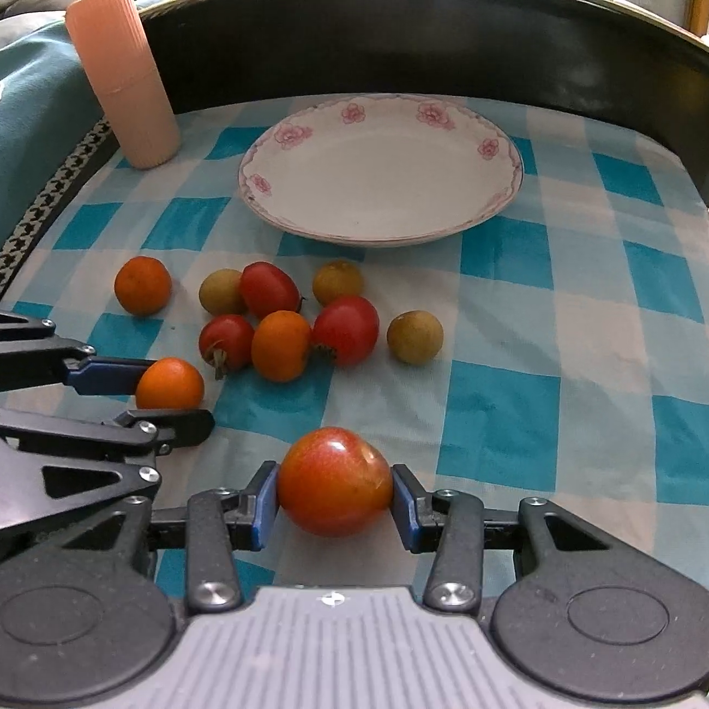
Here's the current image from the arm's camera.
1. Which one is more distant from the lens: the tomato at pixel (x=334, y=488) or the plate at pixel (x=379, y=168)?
the plate
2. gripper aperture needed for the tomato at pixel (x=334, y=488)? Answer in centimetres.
4 centimeters
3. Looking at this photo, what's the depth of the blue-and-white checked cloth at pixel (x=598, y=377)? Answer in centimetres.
17 centimeters
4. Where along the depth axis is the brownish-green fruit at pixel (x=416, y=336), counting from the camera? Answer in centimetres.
18 centimeters
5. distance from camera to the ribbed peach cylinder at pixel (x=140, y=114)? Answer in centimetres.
27 centimeters
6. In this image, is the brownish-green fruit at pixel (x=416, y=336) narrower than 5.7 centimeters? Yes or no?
yes
